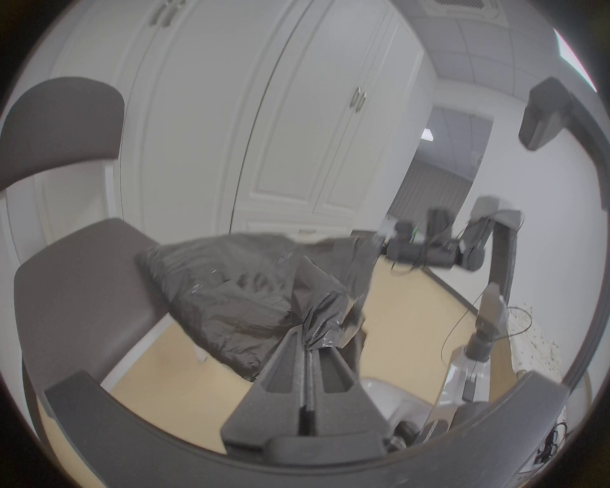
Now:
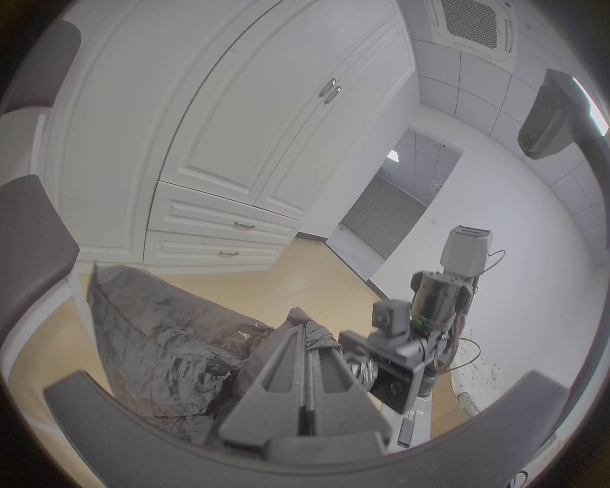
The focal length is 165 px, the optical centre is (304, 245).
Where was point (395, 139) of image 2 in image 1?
[424, 120]
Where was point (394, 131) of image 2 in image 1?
[421, 112]
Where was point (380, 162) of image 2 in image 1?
[415, 147]
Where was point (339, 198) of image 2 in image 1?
[382, 190]
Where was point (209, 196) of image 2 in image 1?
[277, 211]
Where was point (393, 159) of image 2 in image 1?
[427, 139]
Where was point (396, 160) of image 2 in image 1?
[431, 139]
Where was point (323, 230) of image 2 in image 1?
[372, 224]
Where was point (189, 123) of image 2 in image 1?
[251, 155]
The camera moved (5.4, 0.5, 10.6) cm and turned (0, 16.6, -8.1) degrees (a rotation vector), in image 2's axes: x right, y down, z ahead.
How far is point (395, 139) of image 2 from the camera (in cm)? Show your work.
Match in image 1: (424, 120)
Lens distortion: too large to triangulate
Depth ≈ 203.7 cm
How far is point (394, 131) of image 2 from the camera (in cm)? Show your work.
Match in image 1: (421, 112)
Lens distortion: too large to triangulate
Depth ≈ 188.9 cm
